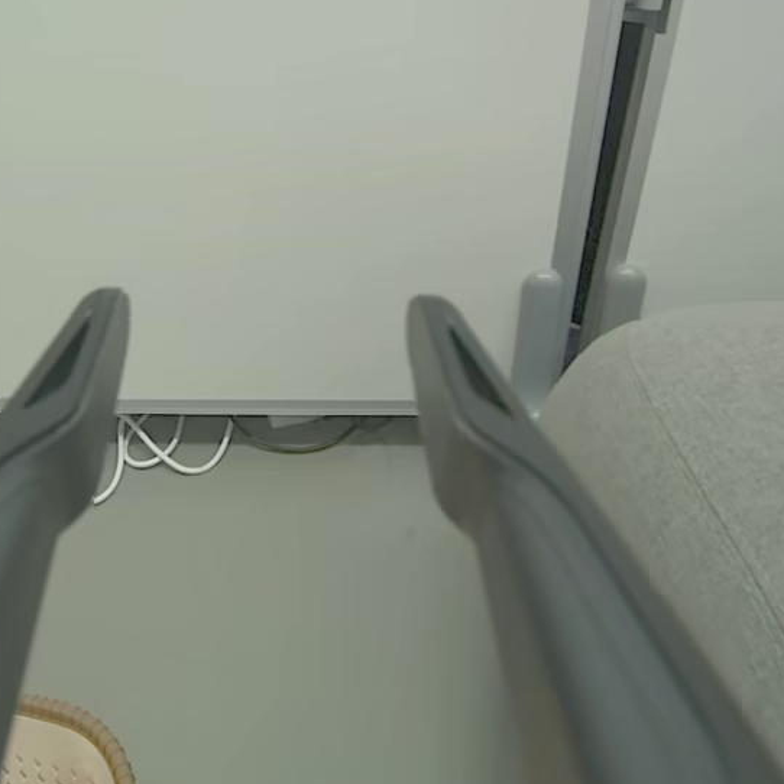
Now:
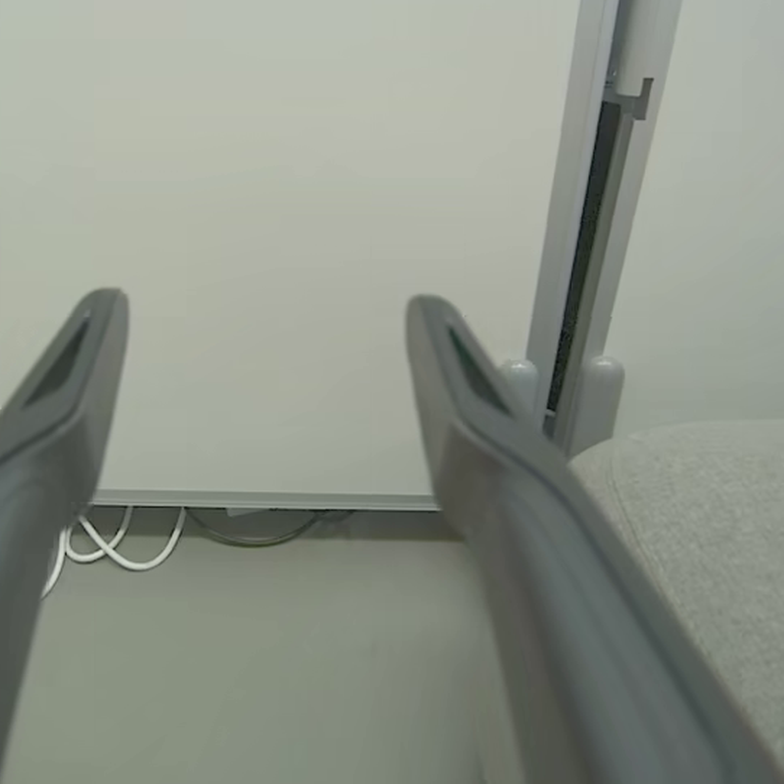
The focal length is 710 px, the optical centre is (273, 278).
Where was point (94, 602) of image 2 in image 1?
[147, 508]
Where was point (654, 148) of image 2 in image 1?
[674, 61]
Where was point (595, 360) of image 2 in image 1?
[618, 270]
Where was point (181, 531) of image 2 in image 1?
[229, 439]
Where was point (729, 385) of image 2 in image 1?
[748, 291]
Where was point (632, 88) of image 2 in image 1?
[653, 3]
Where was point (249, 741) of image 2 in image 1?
[299, 615]
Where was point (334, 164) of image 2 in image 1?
[367, 85]
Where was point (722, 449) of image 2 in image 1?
[729, 322]
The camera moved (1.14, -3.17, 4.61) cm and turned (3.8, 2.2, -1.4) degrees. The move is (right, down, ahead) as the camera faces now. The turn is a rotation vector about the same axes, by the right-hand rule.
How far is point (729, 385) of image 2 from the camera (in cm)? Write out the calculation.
Same point in image 1: (748, 291)
Lens distortion: small
Corrected for the turn = (748, 291) rotated by (-3.8, -2.2, 1.4) degrees = (710, 348)
Disparity in y = 348 − 385 = -37 px
Pixels from centre = 348 − 278 = 70 px
Depth = (focal length × move down − pixels from centre × move ahead) / disparity = (710 × (-3.17) − 70 × 4.61) / (-37) = (-2250.7 − 322.7) / (-37) = -2573.4 / (-37) = 69.6 cm
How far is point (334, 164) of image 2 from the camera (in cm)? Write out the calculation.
Same point in image 1: (367, 85)
Lens distortion: small
Corrected for the turn = (367, 85) rotated by (-3.8, -2.2, 1.4) degrees = (342, 137)
Disparity in y = 137 − 164 = -27 px
Pixels from centre = 137 − 278 = -141 px
Depth = (focal length × move down − pixels from centre × move ahead) / disparity = (710 × (-3.17) − (-141) × 4.61) / (-27) = (-2250.7 − (-650.01)) / (-27) = -1600.69 / (-27) = 59.3 cm
